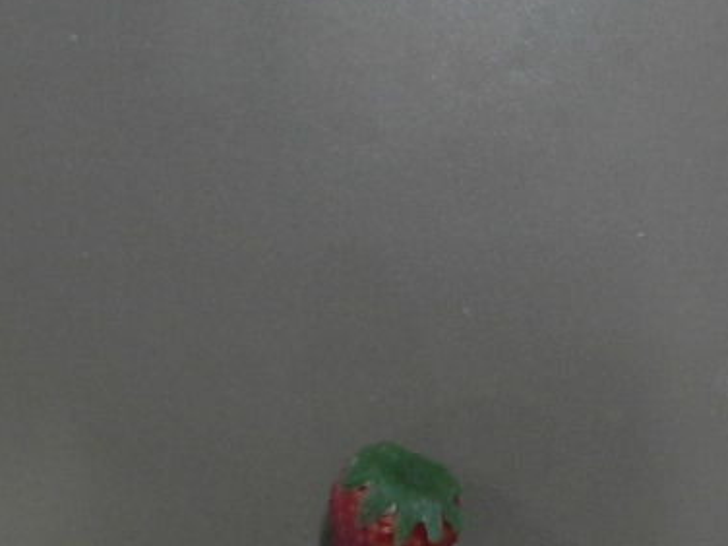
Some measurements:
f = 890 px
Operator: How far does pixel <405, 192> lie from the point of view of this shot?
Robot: The camera is 24.2 cm from pixel <405, 192>.
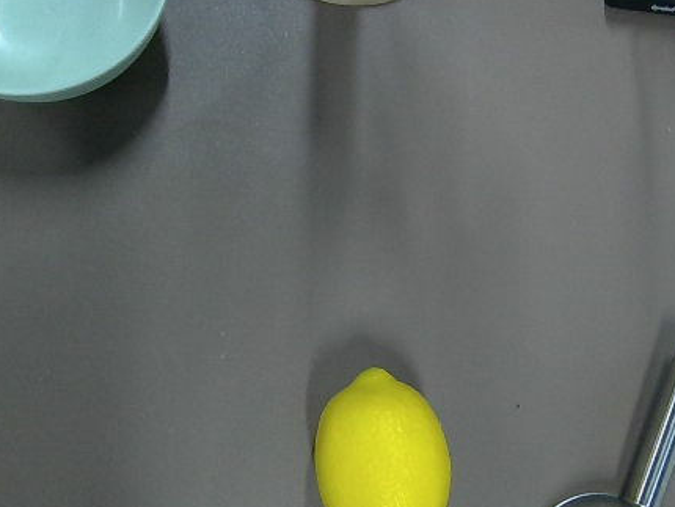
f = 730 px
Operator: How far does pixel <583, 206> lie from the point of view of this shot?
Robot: The camera is 42.0 cm from pixel <583, 206>.
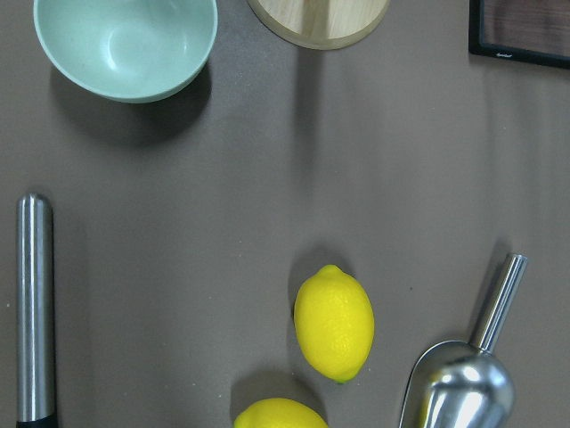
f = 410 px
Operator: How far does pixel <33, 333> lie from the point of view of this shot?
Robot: The camera is 31.6 cm from pixel <33, 333>.
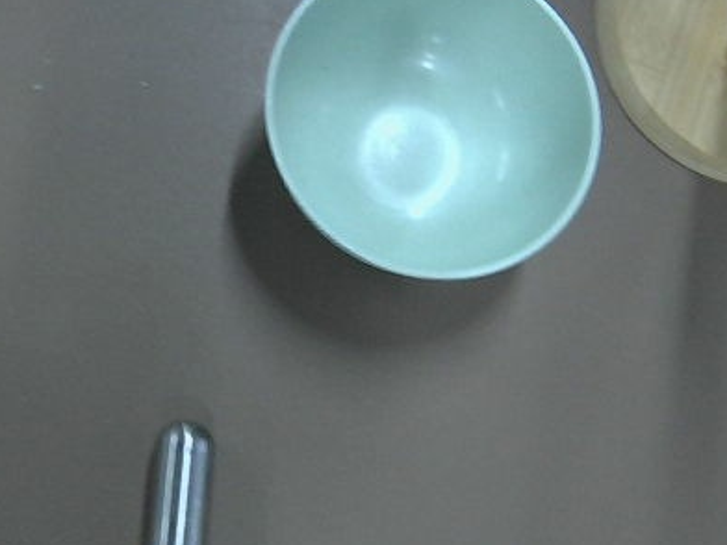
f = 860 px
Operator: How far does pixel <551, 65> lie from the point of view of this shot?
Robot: The camera is 36.7 cm from pixel <551, 65>.
